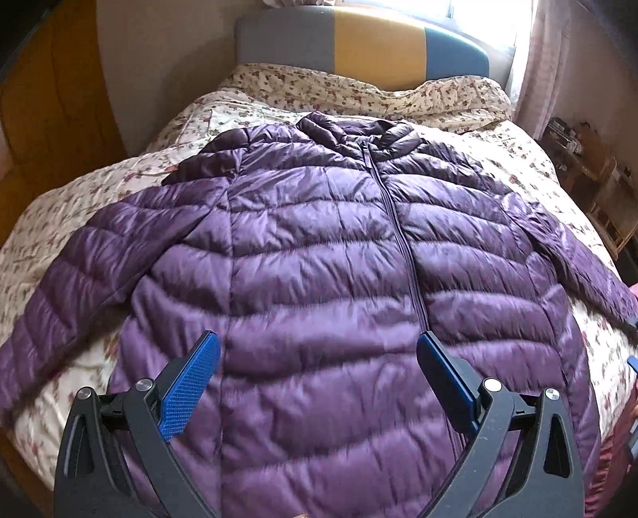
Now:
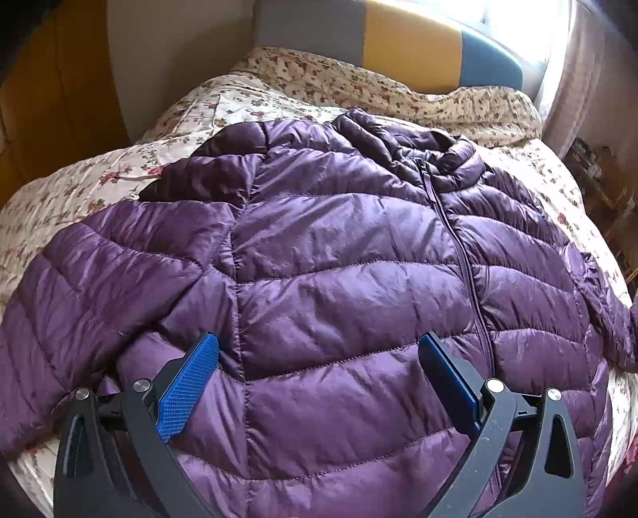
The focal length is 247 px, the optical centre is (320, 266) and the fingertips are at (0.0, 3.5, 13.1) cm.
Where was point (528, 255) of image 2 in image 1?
[454, 197]
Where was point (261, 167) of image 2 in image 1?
[245, 155]
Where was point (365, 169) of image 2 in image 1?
[314, 151]
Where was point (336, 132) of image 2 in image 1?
[297, 129]
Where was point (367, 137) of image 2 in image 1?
[319, 130]
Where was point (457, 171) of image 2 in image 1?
[392, 146]
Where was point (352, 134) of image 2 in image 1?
[309, 129]
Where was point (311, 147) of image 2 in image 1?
[278, 141]
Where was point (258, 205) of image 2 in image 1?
[243, 176]
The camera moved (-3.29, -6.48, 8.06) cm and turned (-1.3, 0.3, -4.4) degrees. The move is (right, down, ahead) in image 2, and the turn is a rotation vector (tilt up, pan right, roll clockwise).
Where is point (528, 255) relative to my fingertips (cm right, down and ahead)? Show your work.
Same point in image 1: (454, 197)
Lens distortion: too large to triangulate
Estimated depth ~ 17.1 cm
Right of the camera ~ 19.6 cm
Down from the camera ~ -1.1 cm
From the fingertips = (right, down, depth) - fingertips = (19.6, -1.1, 17.1) - (0.0, 3.5, 13.1) = (19.6, -4.6, 4.0) cm
Between the fingers? no
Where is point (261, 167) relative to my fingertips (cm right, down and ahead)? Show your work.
Same point in image 1: (245, 155)
Lens distortion: too large to triangulate
Estimated depth ~ 16.6 cm
Right of the camera ~ -4.3 cm
Down from the camera ~ -7.3 cm
From the fingertips = (right, down, depth) - fingertips = (-4.3, -7.3, 16.6) - (0.0, 3.5, 13.1) = (-4.3, -10.8, 3.5) cm
Between the fingers? no
